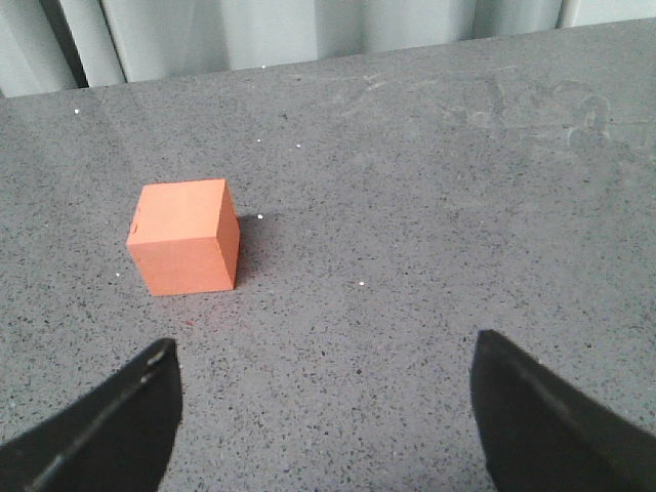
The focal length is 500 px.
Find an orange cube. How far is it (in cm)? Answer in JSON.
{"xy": [182, 240], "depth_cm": 33.5}
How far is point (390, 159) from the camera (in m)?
0.471
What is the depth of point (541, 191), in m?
0.426
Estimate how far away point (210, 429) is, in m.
0.305
